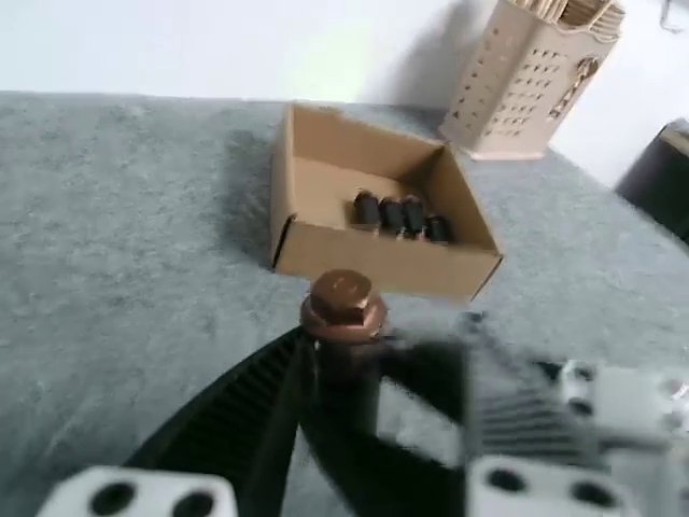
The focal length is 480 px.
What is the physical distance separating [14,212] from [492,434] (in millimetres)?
302

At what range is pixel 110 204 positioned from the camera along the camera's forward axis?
316mm

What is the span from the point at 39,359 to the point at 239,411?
18.0 centimetres

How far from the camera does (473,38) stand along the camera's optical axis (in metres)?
0.582

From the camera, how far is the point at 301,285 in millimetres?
317

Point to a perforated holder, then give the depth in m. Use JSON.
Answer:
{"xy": [533, 70], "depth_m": 0.492}

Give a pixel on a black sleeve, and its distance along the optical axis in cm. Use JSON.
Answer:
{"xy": [348, 371], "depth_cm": 11.2}

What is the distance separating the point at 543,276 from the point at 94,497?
0.407 m

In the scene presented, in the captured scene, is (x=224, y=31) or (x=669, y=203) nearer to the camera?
(x=224, y=31)

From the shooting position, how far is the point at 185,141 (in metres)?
0.392

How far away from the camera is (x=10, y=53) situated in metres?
0.351

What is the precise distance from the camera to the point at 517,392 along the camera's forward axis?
0.326ft

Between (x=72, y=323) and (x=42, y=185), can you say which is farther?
(x=42, y=185)

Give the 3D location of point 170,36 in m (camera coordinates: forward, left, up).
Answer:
(0.402, 0.144, 0.183)

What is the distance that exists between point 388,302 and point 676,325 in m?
0.279

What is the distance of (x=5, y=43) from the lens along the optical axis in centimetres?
34.5

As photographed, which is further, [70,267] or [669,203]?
[669,203]

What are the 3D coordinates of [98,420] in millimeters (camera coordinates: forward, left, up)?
(215, 109, -72)

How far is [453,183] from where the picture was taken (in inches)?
16.11
